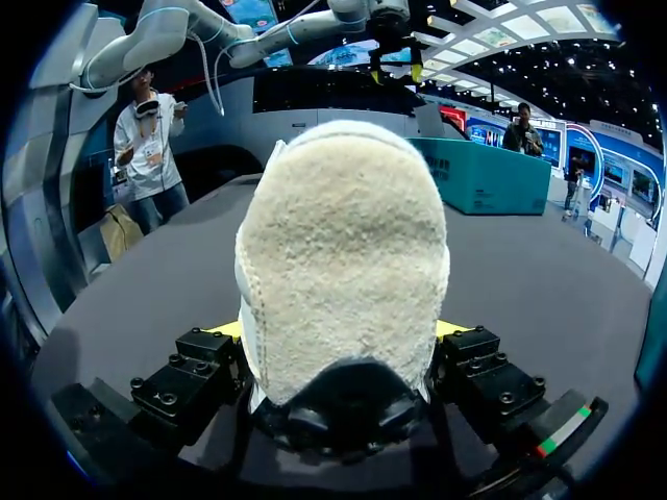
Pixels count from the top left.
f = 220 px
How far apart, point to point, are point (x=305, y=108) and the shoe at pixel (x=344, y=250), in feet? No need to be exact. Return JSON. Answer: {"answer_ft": 9}
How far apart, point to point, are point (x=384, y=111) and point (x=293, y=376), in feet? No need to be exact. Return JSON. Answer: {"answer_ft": 9}
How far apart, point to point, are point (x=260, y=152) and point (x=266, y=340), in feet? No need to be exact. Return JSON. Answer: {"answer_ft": 9}
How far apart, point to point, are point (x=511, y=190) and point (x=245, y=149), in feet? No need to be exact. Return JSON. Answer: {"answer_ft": 8}
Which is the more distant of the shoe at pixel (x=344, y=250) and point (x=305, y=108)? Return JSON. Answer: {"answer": "point (x=305, y=108)"}
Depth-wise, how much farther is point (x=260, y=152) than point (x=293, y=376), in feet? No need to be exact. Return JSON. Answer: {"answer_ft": 7}
